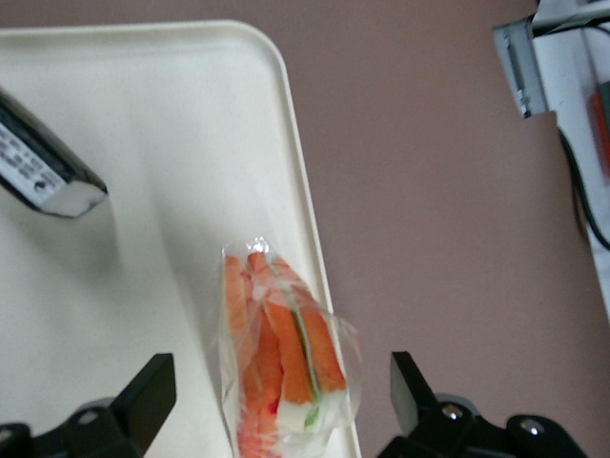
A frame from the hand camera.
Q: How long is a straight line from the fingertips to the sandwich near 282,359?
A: Approximately 0.7 cm.
